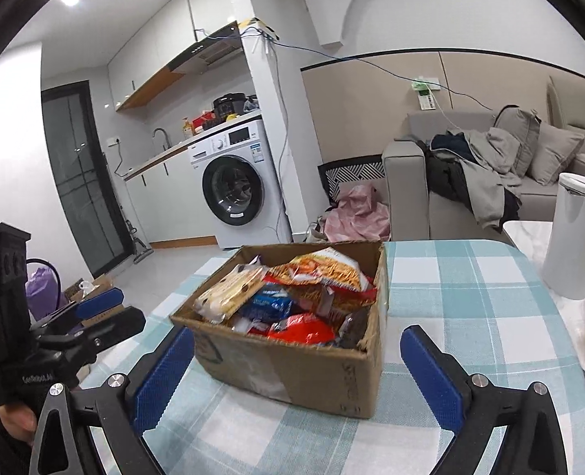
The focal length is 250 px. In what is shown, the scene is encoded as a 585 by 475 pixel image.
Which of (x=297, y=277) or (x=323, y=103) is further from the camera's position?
(x=323, y=103)

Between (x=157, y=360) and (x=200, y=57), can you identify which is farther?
(x=200, y=57)

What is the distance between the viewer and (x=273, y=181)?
176.7cm

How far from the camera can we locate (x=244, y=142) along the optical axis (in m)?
1.68

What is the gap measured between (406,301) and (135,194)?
125.21 inches

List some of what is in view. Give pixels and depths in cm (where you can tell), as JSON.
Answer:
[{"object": "white cylindrical bin", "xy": [575, 237]}, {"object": "box", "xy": [306, 372], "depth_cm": 17.6}]

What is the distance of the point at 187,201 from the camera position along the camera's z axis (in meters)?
2.33

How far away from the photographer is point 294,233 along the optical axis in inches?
76.74

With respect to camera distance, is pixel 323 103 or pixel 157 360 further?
pixel 323 103

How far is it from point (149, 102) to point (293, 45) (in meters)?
2.19

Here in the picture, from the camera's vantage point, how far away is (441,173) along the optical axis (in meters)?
1.06

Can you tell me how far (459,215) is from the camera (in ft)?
3.48

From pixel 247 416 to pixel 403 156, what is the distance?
4.259ft

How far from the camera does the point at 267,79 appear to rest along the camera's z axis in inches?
58.08

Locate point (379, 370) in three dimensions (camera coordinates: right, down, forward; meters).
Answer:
(0.082, 0.124, 0.203)

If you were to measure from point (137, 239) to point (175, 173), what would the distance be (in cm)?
120.3

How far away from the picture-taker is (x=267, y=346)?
180 millimetres

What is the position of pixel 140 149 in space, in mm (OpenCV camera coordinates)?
(-2067, -1242, 2828)
